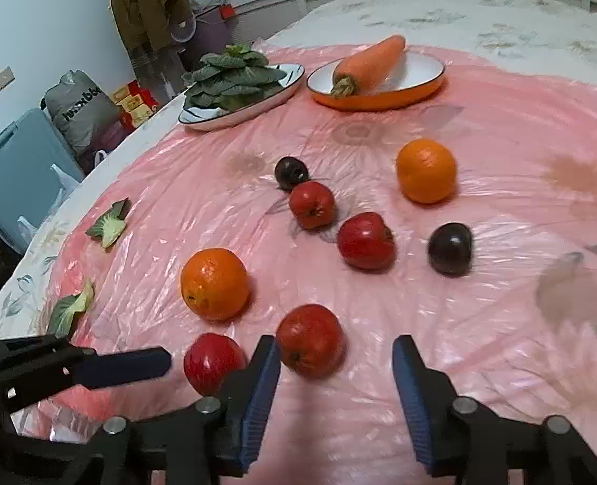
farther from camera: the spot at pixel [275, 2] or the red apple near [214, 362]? The more distant is the spot at pixel [275, 2].
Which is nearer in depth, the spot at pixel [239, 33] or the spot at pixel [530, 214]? The nearer one is the spot at pixel [530, 214].
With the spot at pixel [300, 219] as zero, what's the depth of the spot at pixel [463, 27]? Close to 27.2 cm.
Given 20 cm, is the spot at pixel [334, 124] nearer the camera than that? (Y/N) N
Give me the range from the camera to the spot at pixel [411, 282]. Maybe 16.9 cm.
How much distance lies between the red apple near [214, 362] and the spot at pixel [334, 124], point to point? Just about 24.7 cm.
